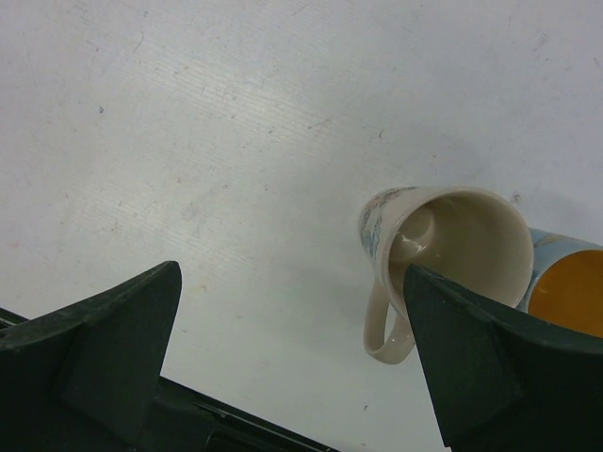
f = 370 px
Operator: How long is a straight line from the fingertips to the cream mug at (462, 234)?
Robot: 0.203 m
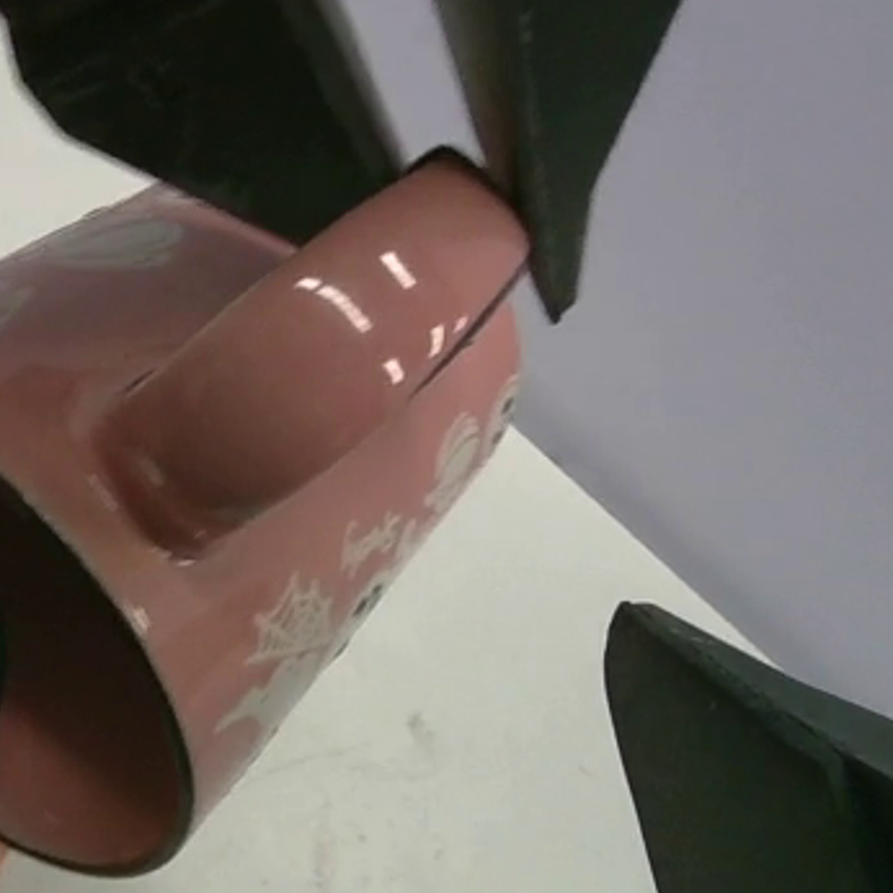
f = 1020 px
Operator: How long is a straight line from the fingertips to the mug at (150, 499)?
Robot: 0.046 m
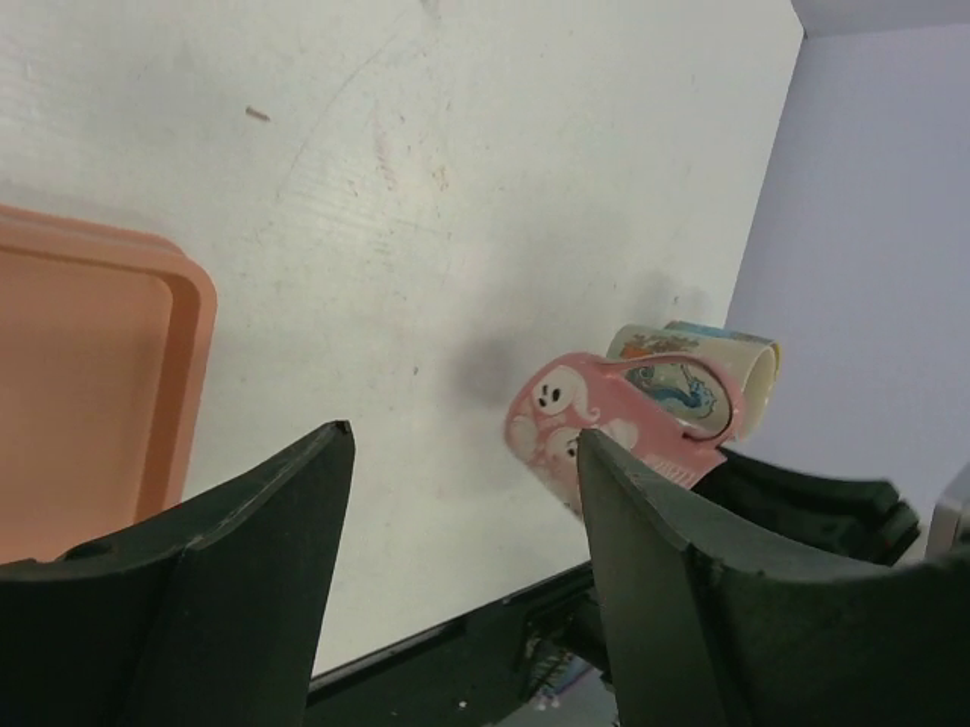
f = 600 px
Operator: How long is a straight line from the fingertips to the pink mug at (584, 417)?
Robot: 0.213 m
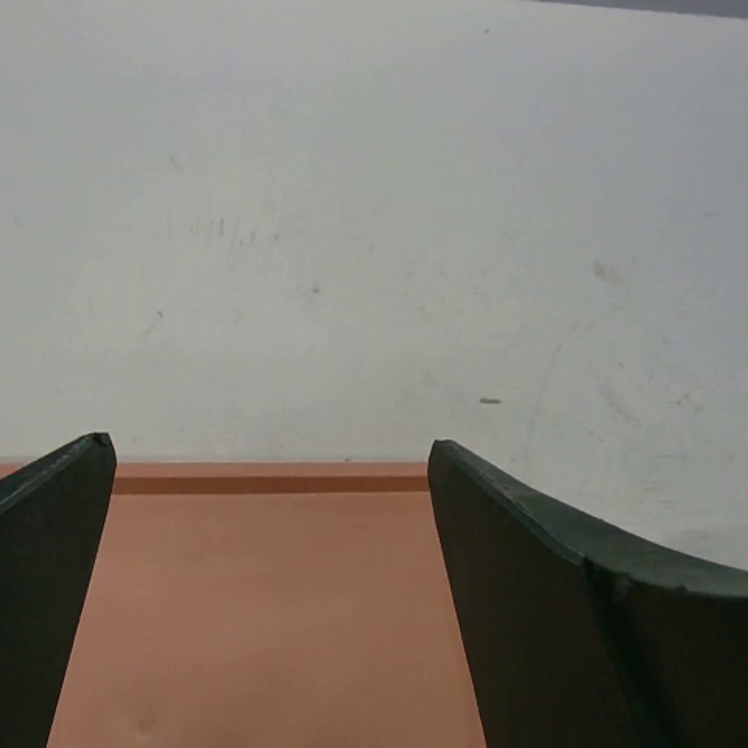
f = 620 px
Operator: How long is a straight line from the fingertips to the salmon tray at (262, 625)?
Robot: 0.173 m
